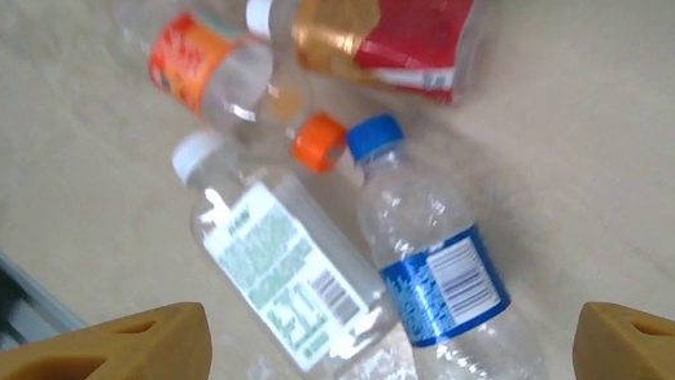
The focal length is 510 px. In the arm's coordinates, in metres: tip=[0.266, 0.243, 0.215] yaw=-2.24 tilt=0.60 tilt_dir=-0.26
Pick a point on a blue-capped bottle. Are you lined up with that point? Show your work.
Blue-capped bottle: at (437, 275)
Where the gripper would land, going straight down: (482, 237)
Gap right in the picture ≈ -0.019 m
Gap up in the picture ≈ -0.016 m
Picture right, in the arm's axes = (cos(yaw), sin(yaw)) = (cos(-2.24), sin(-2.24)) = (-0.620, -0.784)
Picture up, in the arm's axes = (-sin(yaw), cos(yaw)) = (0.784, -0.620)
Move = gap right × picture right + gap up × picture up = -0.019 × (-0.620, -0.784) + (-0.016) × (0.784, -0.620) = (-0.001, 0.025) m
Target = tip + move = (0.266, 0.243) + (-0.001, 0.025) = (0.265, 0.268) m
Length of the move = √((-0.001)² + 0.025²) = 0.025 m
Lined up (within 0.02 m)? 0.025 ≥ 0.02, so no
